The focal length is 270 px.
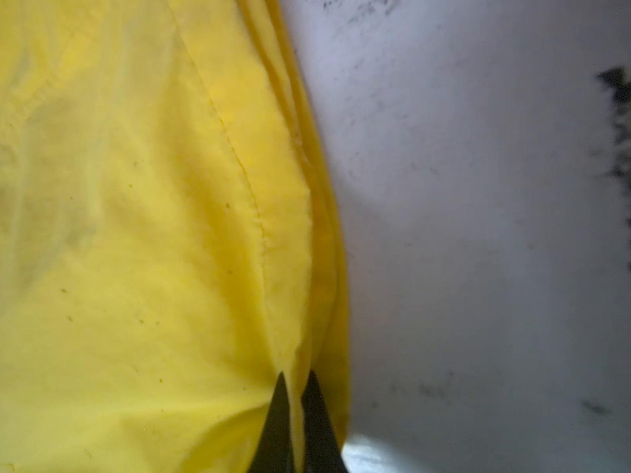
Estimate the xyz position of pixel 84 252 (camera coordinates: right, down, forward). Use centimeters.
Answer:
(-10.3, 0.7, 11.2)

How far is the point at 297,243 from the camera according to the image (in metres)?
0.093

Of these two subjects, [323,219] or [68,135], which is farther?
[68,135]

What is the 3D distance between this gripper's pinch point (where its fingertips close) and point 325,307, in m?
0.028

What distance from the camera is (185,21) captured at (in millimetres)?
95

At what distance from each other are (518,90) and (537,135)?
0.012 meters

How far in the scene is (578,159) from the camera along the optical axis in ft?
0.225

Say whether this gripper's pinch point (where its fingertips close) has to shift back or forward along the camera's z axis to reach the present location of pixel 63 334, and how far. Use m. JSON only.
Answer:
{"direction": "forward", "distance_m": 0.024}

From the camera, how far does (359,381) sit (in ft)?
0.300

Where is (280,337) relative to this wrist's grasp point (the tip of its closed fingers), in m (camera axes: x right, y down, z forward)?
(-0.005, -0.015, 0.000)

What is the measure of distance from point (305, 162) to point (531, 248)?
0.068m

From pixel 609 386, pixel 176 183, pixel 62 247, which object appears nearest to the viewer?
pixel 609 386

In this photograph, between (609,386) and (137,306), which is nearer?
(609,386)

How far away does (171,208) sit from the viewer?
0.313ft

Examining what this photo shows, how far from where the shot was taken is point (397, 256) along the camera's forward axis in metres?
0.085

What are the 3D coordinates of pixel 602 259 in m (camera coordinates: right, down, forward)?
(0.067, 0.005, 0.068)

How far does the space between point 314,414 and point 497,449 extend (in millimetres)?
51

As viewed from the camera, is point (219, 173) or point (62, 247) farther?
point (62, 247)

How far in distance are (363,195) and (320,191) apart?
0.048ft

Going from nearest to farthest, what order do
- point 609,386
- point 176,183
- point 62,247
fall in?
point 609,386 → point 176,183 → point 62,247

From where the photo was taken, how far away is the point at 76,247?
114 mm

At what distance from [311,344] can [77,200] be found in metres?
0.127

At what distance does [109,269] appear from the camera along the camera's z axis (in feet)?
0.351

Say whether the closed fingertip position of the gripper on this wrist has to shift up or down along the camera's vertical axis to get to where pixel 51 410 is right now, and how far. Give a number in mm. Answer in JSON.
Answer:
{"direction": "down", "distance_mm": 32}

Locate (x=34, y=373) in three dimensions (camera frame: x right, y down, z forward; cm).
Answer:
(-14.5, 6.6, 12.8)

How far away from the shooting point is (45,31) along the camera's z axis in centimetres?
13.1

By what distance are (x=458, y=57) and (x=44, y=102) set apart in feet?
0.648
